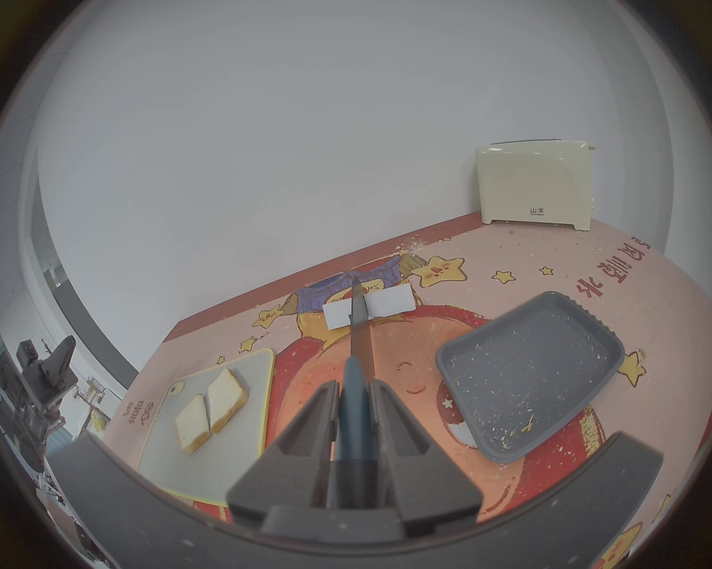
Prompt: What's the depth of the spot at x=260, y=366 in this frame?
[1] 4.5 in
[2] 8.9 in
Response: [2] 8.9 in

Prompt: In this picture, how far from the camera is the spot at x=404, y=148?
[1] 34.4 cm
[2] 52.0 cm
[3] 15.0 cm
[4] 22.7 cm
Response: [1] 34.4 cm

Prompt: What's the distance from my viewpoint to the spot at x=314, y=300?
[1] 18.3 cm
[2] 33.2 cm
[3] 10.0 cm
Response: [2] 33.2 cm

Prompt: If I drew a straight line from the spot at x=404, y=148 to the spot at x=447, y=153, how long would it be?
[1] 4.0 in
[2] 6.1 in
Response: [1] 4.0 in

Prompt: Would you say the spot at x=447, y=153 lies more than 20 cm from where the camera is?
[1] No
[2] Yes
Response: [2] Yes

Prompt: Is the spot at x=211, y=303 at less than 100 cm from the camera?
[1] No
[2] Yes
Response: [2] Yes

